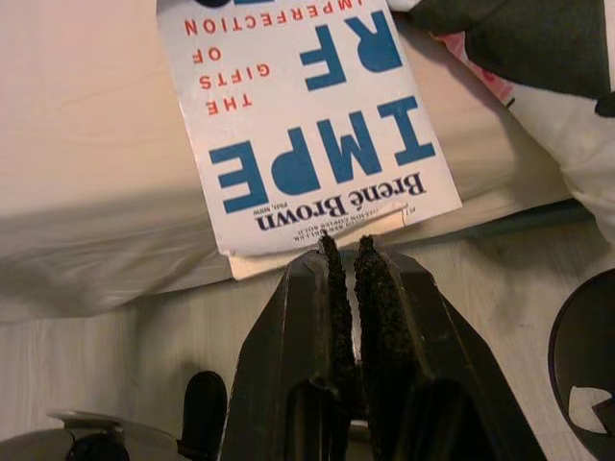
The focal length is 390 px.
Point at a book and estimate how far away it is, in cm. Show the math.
Position in the image: (299, 115)
Endpoints: (189, 137), (414, 78)
Span in pixels = √((414 − 189)² + (137 − 78)²) = 233 px
Actual span ≈ 14.8 cm
Distance = focal length × actual span ÷ span in pixels = 390 × 14.8 ÷ 233 = 24.8 cm
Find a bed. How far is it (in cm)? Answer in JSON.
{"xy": [87, 144], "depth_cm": 26.7}
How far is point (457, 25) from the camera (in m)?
0.219
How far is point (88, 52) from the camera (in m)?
0.280
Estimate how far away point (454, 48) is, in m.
0.238
